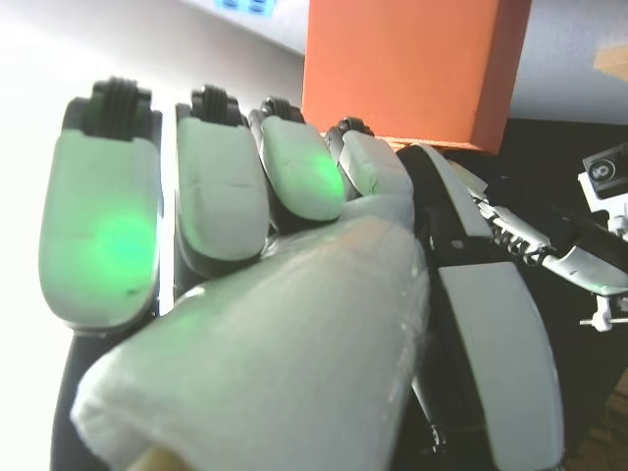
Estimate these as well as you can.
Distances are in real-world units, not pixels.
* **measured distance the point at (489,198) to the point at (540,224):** 4.6 cm
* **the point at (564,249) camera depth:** 21.0 cm
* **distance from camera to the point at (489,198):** 19.3 cm
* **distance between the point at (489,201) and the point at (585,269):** 9.8 cm
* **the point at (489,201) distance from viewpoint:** 19.4 cm
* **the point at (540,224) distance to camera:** 20.4 cm
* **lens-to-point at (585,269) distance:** 21.5 cm
